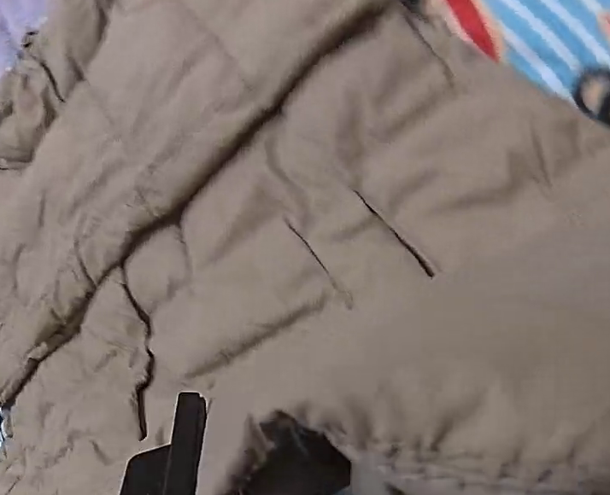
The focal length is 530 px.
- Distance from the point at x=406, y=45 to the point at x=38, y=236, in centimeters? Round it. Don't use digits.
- Thirty-two centimetres.
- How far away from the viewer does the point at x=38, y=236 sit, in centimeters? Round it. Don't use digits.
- Thirty-nine centimetres.
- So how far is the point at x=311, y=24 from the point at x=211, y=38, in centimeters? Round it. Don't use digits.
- Seven centimetres.
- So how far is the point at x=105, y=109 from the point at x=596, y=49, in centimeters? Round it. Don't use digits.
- Thirty-one centimetres.
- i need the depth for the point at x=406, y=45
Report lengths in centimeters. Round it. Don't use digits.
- Twenty-three centimetres.
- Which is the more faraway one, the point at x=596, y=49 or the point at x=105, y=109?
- The point at x=105, y=109.
